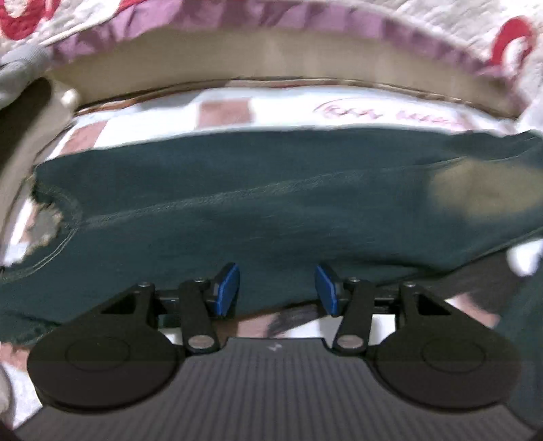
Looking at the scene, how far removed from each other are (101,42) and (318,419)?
17.23 inches

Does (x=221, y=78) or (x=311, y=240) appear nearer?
(x=311, y=240)

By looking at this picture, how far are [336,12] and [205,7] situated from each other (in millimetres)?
170

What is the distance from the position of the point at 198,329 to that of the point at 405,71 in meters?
0.408

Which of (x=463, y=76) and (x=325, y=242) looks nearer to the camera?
(x=325, y=242)

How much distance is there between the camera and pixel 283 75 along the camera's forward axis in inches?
12.70

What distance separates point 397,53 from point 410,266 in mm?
305

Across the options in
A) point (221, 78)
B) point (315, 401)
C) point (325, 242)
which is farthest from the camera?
point (221, 78)

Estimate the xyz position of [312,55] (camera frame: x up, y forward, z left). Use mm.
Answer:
(225, 297, -48)

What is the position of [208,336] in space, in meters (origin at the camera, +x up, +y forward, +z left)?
(-0.034, 0.065, 0.020)

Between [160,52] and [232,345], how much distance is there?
37.2cm

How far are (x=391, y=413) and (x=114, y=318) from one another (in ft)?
0.264

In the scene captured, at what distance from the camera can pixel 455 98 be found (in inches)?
12.70

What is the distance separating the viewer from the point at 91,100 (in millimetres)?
305

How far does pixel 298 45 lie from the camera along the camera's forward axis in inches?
11.25

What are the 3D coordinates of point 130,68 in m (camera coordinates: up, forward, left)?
(0.222, 0.280, 0.218)

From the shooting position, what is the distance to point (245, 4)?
9.20 inches

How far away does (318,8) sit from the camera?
0.798 ft

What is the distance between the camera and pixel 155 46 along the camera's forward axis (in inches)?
10.34

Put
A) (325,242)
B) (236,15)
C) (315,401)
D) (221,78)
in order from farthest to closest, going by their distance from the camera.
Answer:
(221,78) > (236,15) > (325,242) > (315,401)

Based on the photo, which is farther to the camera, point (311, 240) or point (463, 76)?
point (463, 76)

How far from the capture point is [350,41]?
0.278 metres

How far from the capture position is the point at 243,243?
18.0 centimetres
